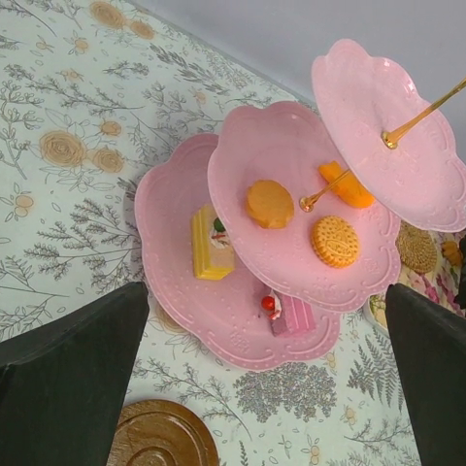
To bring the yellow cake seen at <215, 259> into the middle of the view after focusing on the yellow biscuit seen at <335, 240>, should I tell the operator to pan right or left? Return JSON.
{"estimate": "left"}

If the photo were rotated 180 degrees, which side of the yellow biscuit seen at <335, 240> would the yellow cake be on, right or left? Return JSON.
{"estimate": "right"}

